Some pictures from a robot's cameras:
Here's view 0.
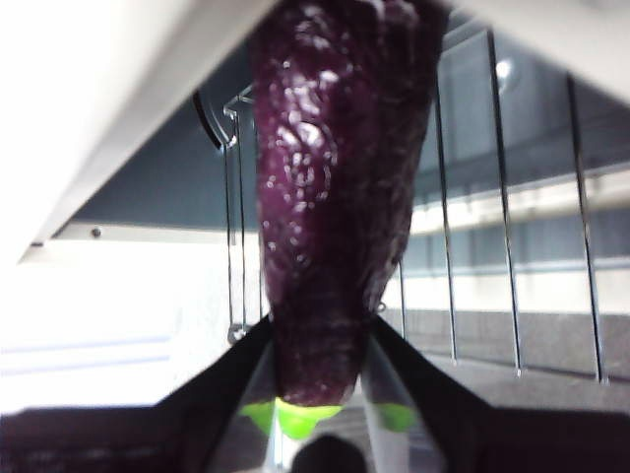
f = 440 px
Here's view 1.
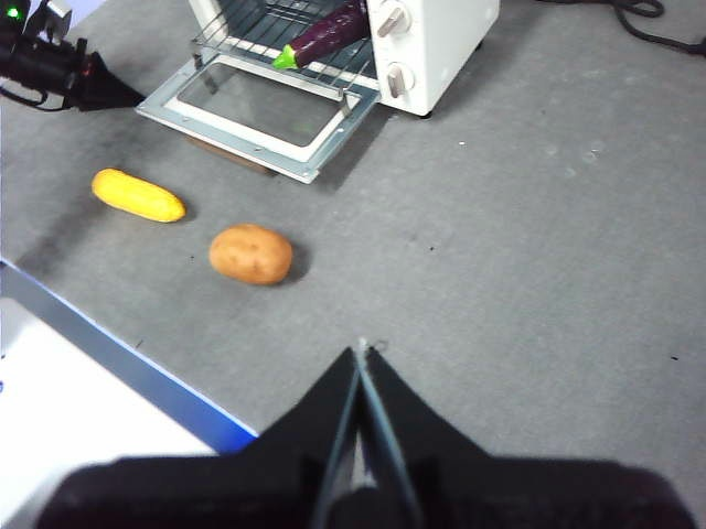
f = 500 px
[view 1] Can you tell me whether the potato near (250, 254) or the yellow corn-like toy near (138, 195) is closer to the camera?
potato
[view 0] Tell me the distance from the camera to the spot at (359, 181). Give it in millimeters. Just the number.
81
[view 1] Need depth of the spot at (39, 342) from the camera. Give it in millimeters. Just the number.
553
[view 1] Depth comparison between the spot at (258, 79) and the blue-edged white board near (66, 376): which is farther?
spot at (258, 79)
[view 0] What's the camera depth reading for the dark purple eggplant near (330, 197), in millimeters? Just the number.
81
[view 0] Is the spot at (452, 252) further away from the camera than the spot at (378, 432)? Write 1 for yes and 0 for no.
1
